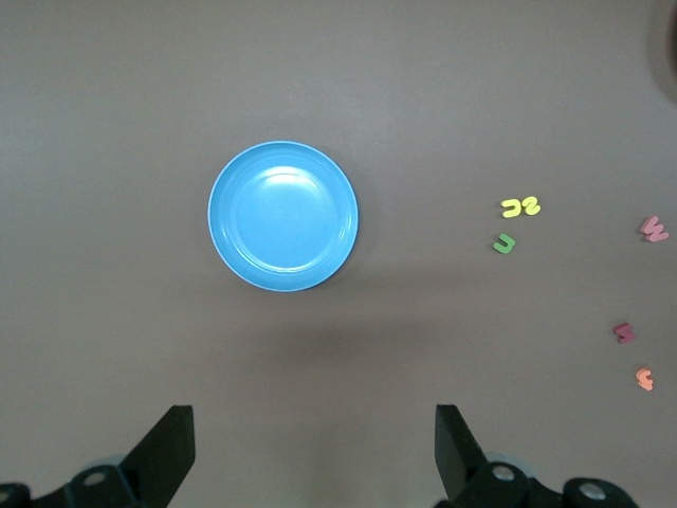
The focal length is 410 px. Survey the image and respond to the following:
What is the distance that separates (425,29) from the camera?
1.694ft

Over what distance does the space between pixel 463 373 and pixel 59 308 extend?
59.4 cm

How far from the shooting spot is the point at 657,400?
0.596 m

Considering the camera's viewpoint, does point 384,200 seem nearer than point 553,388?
Yes

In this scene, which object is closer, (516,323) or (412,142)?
(412,142)

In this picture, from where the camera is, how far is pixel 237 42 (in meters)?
0.524

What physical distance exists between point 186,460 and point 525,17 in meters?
0.599

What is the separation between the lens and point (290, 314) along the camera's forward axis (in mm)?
584

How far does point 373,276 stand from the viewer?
0.573 meters

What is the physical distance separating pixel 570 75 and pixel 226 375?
2.040 feet

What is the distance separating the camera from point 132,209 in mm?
563

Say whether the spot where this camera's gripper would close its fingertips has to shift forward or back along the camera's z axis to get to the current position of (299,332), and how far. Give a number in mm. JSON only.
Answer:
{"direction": "forward", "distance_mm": 424}

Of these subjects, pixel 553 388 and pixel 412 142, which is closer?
pixel 412 142

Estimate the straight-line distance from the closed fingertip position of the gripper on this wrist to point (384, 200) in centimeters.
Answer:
42.1

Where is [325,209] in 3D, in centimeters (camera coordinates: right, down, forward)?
(-2.2, -6.7, 55.2)

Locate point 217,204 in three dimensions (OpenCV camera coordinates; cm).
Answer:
(-16.4, -7.1, 54.0)

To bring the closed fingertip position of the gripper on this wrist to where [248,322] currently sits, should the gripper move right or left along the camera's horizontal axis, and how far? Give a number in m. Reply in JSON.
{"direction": "left", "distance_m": 0.124}

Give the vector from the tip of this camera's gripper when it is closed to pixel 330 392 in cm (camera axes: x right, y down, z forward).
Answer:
(-0.6, 13.4, 43.8)

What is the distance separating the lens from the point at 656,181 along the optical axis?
544 millimetres

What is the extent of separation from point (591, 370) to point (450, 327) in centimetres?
21.9

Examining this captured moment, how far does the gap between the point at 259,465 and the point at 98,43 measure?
632 millimetres

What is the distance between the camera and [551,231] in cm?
55.8

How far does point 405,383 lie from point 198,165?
42.4cm

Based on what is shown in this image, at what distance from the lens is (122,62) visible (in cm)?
53.0

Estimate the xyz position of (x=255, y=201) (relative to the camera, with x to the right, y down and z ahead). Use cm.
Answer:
(-11.6, -7.7, 55.1)
